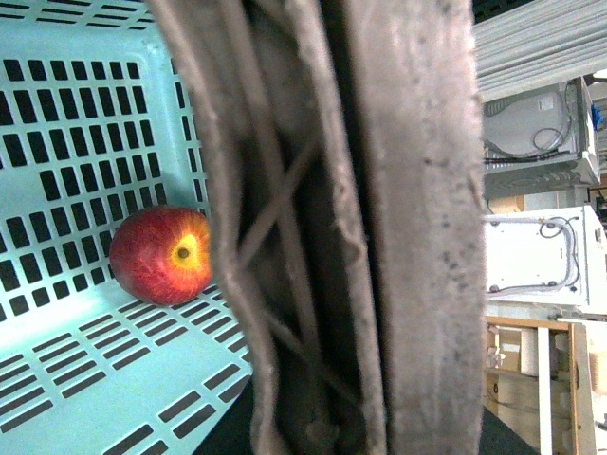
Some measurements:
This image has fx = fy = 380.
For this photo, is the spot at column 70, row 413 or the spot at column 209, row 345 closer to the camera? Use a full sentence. Of the spot at column 70, row 413 and the spot at column 209, row 345, the camera is closer to the spot at column 70, row 413.
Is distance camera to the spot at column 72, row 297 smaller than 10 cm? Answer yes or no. no
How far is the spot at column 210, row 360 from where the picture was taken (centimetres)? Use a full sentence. The camera sees the spot at column 210, row 360 at a depth of 23.8 cm.
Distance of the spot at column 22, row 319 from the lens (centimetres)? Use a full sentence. From the viewpoint of this photo, the spot at column 22, row 319 is 25.6 cm away.
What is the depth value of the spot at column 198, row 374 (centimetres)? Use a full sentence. The distance from the camera to the spot at column 198, row 374 is 22.6 cm.
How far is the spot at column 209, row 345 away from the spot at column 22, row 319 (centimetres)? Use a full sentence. As the crow flies, the spot at column 209, row 345 to the spot at column 22, row 319 is 13.1 cm.
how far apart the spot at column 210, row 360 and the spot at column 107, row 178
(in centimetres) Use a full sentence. The actual distance between the spot at column 210, row 360 and the spot at column 107, row 178 is close to 15.6 cm.
